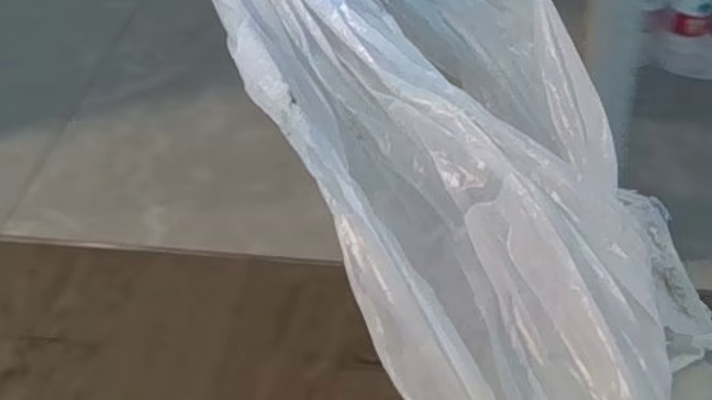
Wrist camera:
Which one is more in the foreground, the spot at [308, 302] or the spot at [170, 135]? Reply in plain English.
For the spot at [308, 302] versus the spot at [170, 135], closer to the camera is the spot at [308, 302].
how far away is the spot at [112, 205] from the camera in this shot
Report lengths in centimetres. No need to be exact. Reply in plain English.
The camera is separated from the spot at [112, 205] by 106 centimeters.
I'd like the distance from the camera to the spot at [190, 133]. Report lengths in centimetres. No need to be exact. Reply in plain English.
Looking through the camera, the spot at [190, 133] is about 113 centimeters away.
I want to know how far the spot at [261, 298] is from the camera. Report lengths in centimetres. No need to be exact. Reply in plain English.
The scene depth at the spot at [261, 298] is 94 centimeters.
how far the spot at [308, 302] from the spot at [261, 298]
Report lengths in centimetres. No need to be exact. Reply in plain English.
In the real scene, the spot at [308, 302] and the spot at [261, 298] are separated by 5 centimeters, point to point.
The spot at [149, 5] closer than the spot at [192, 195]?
nope
